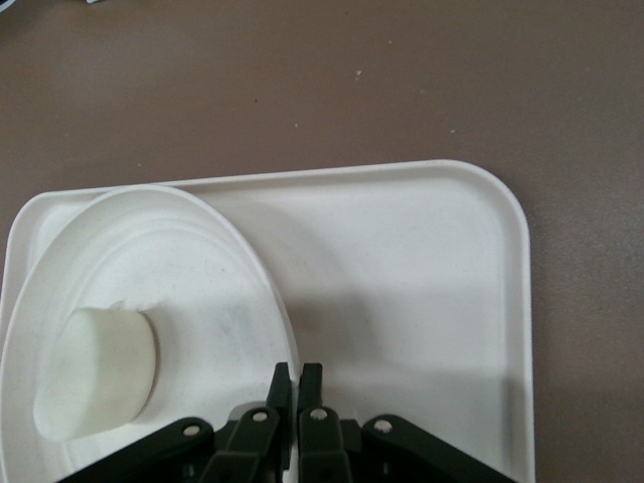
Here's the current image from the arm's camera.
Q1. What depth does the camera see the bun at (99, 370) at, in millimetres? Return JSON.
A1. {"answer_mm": 176}

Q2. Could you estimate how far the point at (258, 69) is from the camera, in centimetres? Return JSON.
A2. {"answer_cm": 21.1}

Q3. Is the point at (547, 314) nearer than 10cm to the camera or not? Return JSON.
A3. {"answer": false}

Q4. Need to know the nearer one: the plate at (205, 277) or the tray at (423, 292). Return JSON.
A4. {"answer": "tray"}

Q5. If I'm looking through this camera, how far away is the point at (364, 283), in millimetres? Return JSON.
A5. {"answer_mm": 172}

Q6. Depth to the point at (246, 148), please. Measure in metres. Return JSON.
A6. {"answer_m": 0.208}

